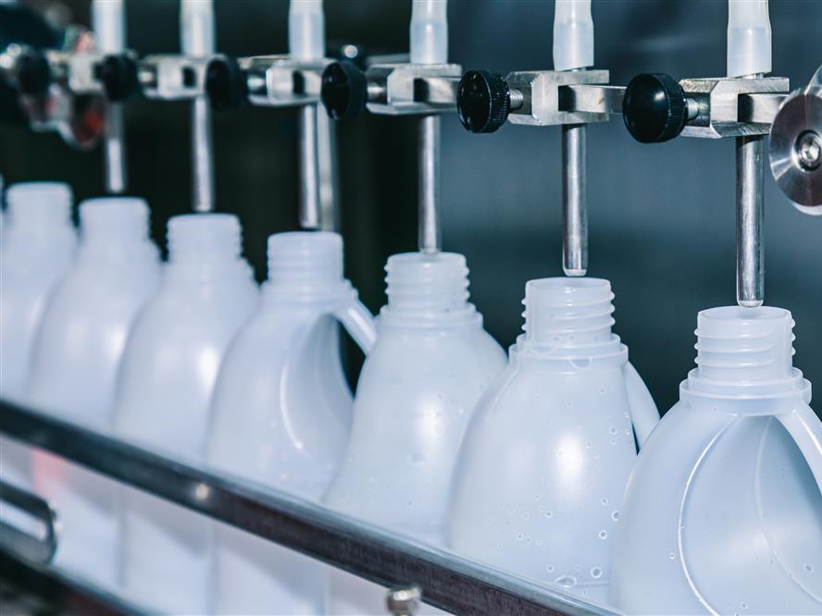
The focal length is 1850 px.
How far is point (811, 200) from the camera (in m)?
0.706
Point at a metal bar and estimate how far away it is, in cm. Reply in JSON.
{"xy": [749, 220], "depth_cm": 79.7}
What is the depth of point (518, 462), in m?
0.817
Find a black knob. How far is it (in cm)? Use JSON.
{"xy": [654, 107], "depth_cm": 76.0}
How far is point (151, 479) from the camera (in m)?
0.973
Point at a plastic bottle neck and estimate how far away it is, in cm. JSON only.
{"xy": [744, 352], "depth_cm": 75.3}
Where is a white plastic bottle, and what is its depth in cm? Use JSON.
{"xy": [179, 402], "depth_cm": 102.8}
